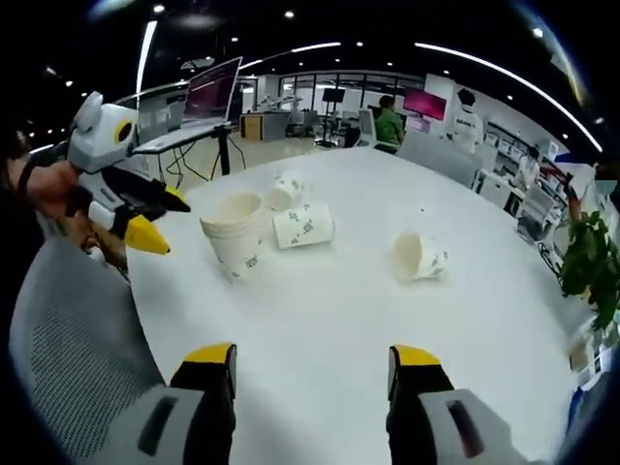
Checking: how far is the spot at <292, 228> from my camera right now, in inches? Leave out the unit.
11.1

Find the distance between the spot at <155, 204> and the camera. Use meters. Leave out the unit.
0.202

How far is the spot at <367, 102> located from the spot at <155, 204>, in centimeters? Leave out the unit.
554.9

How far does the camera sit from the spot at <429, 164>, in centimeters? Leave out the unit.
87.3

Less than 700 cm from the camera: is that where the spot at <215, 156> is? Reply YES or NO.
YES

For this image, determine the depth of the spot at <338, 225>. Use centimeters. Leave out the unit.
37.8

